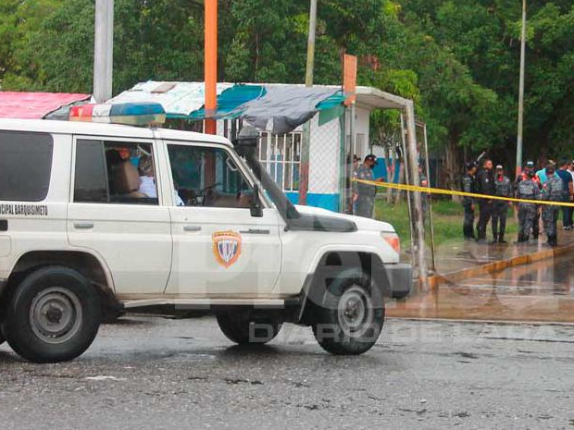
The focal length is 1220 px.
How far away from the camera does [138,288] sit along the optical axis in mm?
9739

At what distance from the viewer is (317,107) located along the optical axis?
17.0 metres

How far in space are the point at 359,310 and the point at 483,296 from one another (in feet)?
22.2

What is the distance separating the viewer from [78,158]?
962cm

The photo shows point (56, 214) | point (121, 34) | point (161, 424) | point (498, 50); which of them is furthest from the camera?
point (498, 50)

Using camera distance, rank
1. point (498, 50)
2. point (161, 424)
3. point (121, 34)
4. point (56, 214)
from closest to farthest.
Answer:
point (161, 424)
point (56, 214)
point (121, 34)
point (498, 50)

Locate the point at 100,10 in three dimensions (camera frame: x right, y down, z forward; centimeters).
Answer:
(-271, -298, 1810)

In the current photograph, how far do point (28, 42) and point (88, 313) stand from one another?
122 ft

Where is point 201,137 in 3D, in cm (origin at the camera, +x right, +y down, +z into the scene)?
(-71, -65, 1025)

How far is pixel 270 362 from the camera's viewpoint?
9964 mm

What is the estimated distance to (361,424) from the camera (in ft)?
24.3

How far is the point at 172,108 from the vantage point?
2010cm

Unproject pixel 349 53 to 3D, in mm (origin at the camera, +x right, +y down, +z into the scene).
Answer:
(1765, -4578, 34573)

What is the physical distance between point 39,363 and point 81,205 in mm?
1245

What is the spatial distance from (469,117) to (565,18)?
17.3ft

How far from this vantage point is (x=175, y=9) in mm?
32070

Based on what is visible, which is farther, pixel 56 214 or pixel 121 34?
pixel 121 34

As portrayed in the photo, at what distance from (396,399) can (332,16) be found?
1029 inches

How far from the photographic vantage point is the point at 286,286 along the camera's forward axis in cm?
1023

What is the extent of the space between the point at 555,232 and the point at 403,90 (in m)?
13.8

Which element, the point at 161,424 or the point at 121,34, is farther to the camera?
the point at 121,34

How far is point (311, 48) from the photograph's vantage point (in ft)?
94.9

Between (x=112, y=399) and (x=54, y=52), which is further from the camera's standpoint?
(x=54, y=52)
